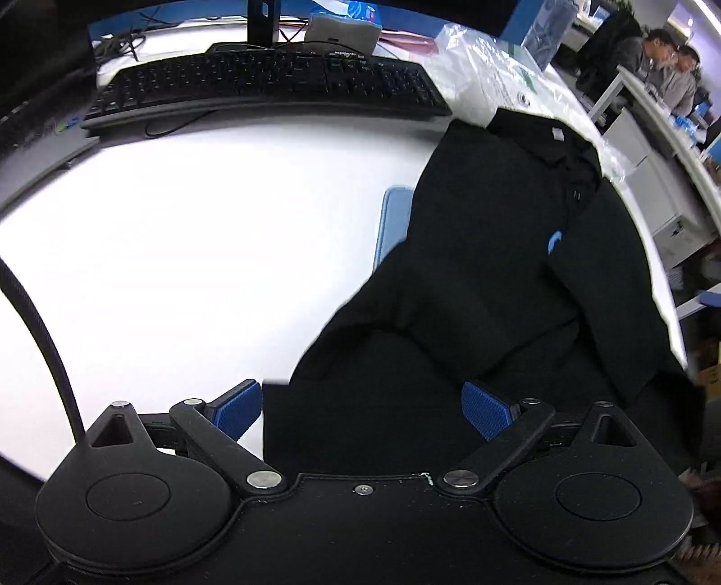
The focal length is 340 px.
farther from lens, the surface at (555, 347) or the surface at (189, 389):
the surface at (555, 347)
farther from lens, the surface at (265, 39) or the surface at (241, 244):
the surface at (265, 39)
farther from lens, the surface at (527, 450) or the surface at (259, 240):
the surface at (259, 240)
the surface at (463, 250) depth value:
24.3 centimetres
